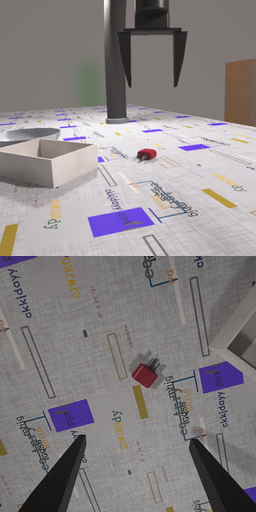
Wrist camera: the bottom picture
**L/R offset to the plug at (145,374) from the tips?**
0.015 m to the right

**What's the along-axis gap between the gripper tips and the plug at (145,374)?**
about 0.122 m

